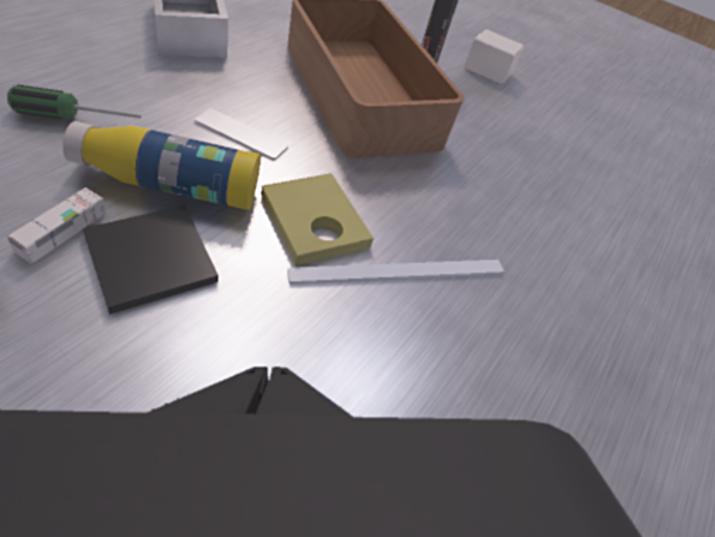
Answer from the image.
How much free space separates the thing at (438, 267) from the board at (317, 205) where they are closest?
0.2 inches.
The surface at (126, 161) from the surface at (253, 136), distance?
4.8 inches.
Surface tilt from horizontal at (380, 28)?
89 degrees.
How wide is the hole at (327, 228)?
1.0 inches.
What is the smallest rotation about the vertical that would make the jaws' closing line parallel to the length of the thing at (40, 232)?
60 degrees.
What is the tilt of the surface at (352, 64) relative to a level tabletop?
0 degrees.
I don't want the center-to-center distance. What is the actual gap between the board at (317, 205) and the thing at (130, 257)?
2.1 inches.
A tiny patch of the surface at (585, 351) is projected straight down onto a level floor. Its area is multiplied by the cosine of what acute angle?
0 degrees.
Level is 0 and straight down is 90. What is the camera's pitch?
48 degrees.
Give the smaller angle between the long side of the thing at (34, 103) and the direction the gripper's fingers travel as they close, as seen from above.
0 degrees.
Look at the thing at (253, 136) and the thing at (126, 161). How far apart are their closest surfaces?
1.5 inches.
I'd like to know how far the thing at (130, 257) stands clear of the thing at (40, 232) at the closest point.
0.2 inches.
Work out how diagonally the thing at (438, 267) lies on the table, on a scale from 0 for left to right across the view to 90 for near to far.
13 degrees.
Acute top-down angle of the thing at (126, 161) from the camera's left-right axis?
6 degrees.
